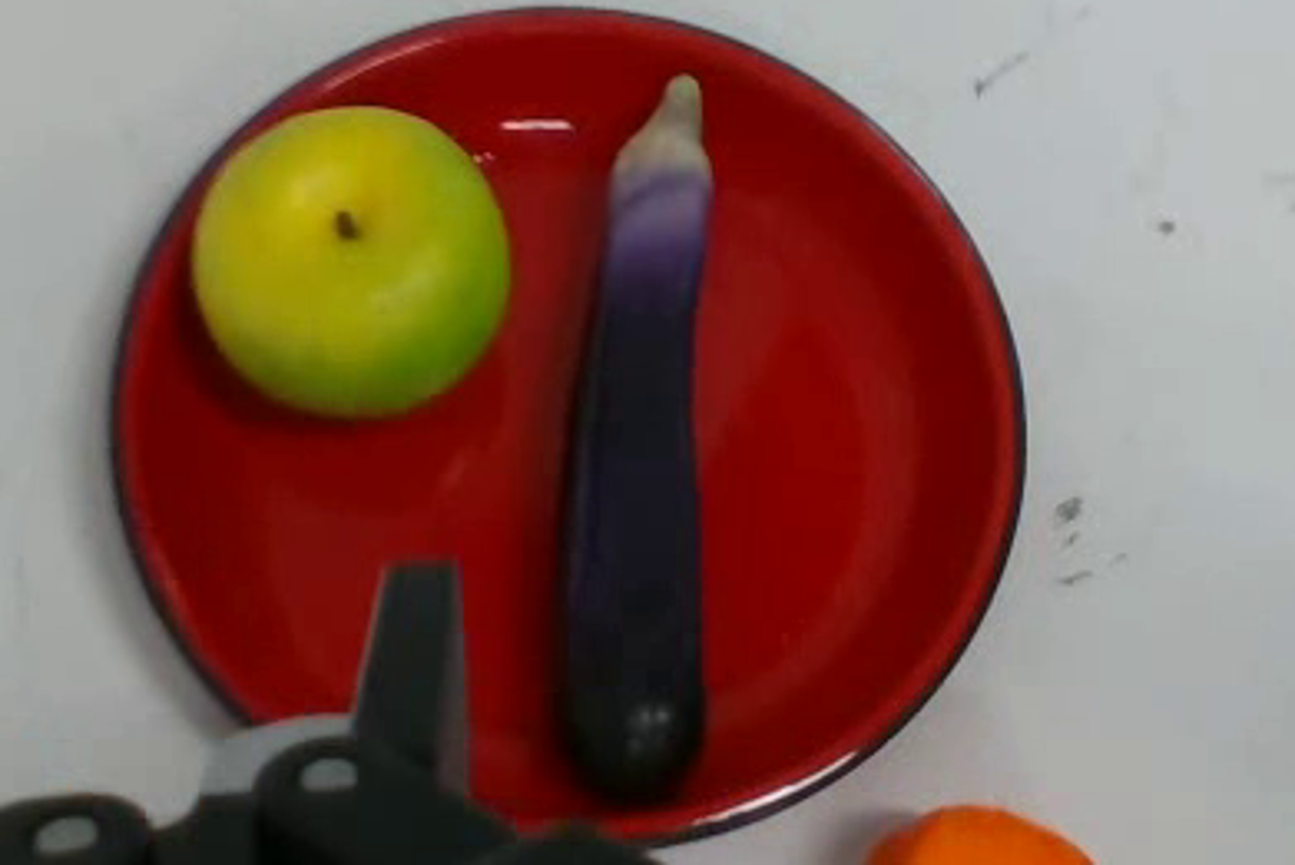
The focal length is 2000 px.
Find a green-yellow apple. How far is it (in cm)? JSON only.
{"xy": [349, 263], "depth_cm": 50.5}
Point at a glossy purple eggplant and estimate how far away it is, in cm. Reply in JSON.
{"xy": [634, 465], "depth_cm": 50.8}
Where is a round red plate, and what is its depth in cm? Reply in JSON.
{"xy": [872, 405], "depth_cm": 56.0}
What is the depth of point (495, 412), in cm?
55.8
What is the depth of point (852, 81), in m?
0.613
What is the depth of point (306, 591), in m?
0.533
